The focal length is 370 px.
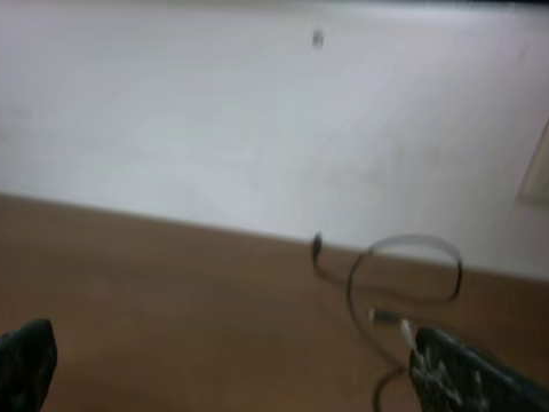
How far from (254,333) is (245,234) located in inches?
10.27

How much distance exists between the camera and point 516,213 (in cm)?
62.8

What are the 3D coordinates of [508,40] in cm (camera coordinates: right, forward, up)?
(31.9, 53.9, 22.7)

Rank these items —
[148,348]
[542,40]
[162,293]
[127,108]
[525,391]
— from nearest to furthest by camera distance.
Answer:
[525,391]
[148,348]
[162,293]
[542,40]
[127,108]

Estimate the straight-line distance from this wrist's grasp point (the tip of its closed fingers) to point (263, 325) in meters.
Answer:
0.390

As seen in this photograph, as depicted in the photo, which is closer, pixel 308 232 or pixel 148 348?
pixel 148 348

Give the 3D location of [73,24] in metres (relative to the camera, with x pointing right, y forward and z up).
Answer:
(-0.337, 0.587, 0.305)

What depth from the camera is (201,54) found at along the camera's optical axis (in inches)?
22.99

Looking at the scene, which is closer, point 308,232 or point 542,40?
point 542,40

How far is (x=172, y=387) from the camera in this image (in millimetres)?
362

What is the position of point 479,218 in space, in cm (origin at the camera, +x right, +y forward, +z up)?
(33.2, 63.7, -2.0)

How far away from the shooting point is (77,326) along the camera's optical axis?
0.415m

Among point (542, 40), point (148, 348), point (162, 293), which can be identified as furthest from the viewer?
point (542, 40)

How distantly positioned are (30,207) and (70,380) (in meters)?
0.455

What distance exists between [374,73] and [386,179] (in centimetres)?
16.7

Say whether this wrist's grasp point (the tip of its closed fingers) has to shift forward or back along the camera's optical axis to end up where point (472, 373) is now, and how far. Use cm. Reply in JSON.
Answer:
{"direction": "back", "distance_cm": 1.9}

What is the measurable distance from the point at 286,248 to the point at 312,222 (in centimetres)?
6.8

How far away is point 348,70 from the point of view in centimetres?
57.2

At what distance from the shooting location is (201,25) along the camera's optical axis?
0.569 meters

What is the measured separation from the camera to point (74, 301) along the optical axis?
0.453m

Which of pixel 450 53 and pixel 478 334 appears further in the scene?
pixel 450 53

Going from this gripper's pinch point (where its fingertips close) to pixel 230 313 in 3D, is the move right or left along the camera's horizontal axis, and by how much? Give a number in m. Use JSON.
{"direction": "left", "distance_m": 0.048}

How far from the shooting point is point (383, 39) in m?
0.552

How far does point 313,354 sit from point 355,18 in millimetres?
461

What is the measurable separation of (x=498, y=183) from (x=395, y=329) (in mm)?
297

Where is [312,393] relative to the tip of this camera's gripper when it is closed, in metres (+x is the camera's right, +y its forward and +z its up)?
(0.048, 0.289, -0.156)

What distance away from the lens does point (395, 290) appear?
1.898 feet
